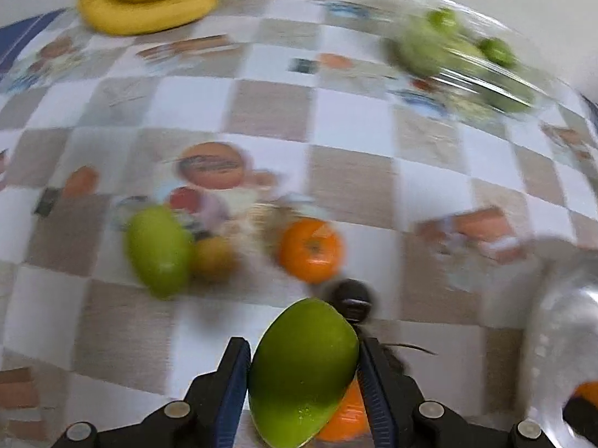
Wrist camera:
### The orange seen at column 311, row 249 is not as close as the small brownish fruit seen at column 213, row 260 to which side edge of the photo, left or right?
[a] left
[b] right
[a]

### A vertical line sweeps across the photo from right to left. Which does it reach last, the small brownish fruit seen at column 213, row 260 or the green mango?
[a] the small brownish fruit
[b] the green mango
[a]

### A time-of-flight sensor at the camera times light round trips. Which gives the longer round trip: the green mango or the small brownish fruit seen at column 213, row 260?
[a] the green mango
[b] the small brownish fruit
[b]

### Moving straight at a fixed speed, which of the orange seen at column 311, row 249 or the green mango would take the camera fewer seconds to touch?
[a] the green mango
[b] the orange
[a]

